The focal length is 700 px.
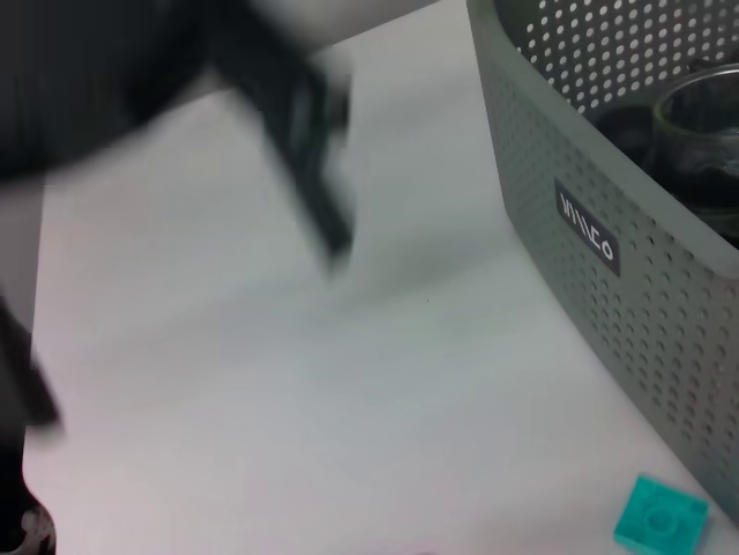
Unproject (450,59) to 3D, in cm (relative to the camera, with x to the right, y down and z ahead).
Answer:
(6.7, -20.2, 64.2)

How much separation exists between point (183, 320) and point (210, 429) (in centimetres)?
10.2

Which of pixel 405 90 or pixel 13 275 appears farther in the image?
pixel 13 275

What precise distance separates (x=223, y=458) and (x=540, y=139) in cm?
24.8

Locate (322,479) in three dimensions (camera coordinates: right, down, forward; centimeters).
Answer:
(-2.9, 10.7, 37.8)

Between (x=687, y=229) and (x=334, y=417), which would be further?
(x=334, y=417)

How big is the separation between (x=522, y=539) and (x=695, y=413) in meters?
0.100

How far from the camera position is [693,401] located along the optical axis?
0.923ft

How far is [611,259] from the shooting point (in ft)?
0.980

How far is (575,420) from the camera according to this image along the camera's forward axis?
1.187 ft

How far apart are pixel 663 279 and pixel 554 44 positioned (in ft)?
0.779

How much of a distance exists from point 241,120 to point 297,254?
0.707ft

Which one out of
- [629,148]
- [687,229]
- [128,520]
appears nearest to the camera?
[687,229]

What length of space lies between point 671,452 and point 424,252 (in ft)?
0.670

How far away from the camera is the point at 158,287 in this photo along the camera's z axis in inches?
20.80

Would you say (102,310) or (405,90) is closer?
(102,310)

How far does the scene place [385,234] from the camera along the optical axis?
0.501 meters

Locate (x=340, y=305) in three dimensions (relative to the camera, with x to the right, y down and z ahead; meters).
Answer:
(-0.025, 0.017, 0.464)

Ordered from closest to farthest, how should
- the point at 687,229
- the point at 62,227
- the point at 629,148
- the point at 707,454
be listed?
the point at 687,229 → the point at 707,454 → the point at 629,148 → the point at 62,227

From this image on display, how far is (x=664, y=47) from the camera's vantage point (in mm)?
473

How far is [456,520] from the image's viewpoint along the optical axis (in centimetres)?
34.2

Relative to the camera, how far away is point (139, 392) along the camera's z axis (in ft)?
1.503

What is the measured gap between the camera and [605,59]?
1.530 ft
